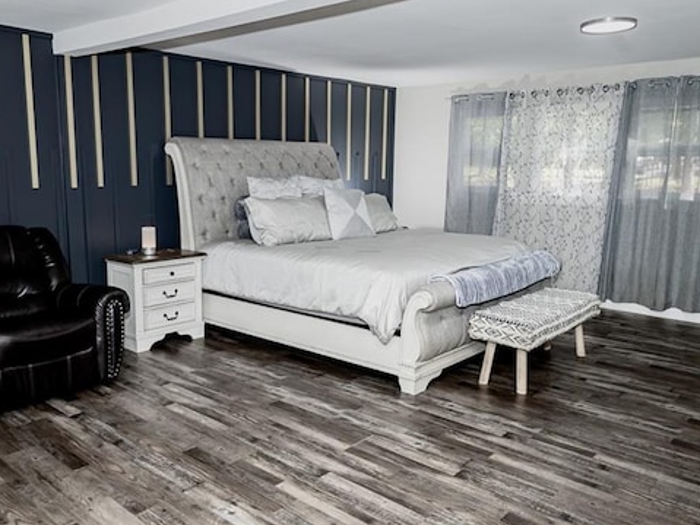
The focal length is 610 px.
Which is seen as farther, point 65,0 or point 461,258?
point 461,258

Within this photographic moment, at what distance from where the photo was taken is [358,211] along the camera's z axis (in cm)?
519

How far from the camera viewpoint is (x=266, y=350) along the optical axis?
4465 millimetres

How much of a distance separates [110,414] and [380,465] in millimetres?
1499

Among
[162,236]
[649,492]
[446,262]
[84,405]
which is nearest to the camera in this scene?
[649,492]

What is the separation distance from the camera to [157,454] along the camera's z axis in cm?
277

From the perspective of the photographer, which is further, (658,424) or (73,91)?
(73,91)

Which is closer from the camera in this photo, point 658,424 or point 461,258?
point 658,424

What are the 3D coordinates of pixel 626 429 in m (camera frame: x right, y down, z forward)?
(1.43, 0.86, 3.23)

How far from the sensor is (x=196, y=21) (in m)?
3.27

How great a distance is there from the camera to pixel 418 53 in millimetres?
4998

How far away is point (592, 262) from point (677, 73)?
5.87 ft

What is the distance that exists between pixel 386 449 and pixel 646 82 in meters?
4.34

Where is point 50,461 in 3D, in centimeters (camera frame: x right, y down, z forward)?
(-135, 90, 265)

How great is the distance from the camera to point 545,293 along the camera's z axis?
4.48 metres

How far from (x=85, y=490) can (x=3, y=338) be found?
111cm

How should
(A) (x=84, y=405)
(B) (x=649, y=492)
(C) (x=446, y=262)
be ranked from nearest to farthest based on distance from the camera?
(B) (x=649, y=492) < (A) (x=84, y=405) < (C) (x=446, y=262)

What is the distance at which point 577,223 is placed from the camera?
6.04 m

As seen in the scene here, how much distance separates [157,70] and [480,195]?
3559 mm

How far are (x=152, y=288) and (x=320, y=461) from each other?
2.15 m

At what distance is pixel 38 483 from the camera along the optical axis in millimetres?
2468

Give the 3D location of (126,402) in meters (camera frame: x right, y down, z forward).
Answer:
(-1.27, 0.80, 3.36)

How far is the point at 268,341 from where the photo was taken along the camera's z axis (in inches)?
185
